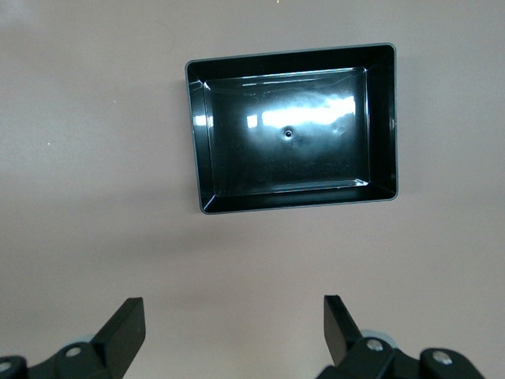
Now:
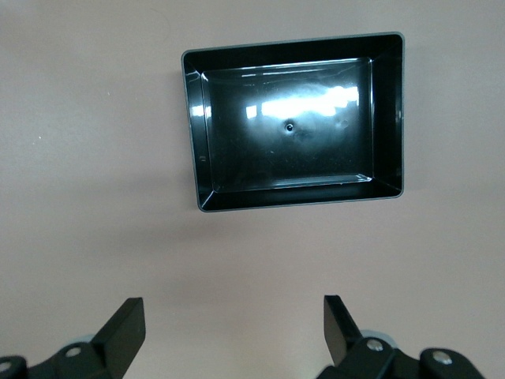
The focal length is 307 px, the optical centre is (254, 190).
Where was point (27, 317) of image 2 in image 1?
[32, 319]
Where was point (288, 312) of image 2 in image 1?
[288, 313]
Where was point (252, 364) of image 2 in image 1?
[253, 366]
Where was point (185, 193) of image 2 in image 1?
[188, 197]
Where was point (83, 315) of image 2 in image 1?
[87, 317]
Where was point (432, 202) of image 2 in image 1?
[427, 205]
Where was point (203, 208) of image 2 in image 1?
[205, 210]
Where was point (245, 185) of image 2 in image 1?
[245, 190]
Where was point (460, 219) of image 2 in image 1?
[454, 221]
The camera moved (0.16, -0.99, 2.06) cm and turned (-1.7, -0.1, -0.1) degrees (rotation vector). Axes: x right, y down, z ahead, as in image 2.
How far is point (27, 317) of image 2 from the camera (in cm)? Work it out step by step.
In image 1: (32, 319)
Lens distortion: small
Corrected for the turn = (32, 319) rotated by (1.7, 0.1, 0.1) degrees = (35, 308)
Disparity in y = 308 - 317 = -9 px, too small to triangulate
Depth ≈ 63.5 cm
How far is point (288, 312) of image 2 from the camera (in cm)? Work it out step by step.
In image 1: (288, 313)
Lens distortion: small
Corrected for the turn = (288, 313) rotated by (1.7, 0.1, 0.1) degrees = (288, 303)
Disparity in y = 303 - 312 = -9 px, too small to triangulate
Depth ≈ 62.5 cm
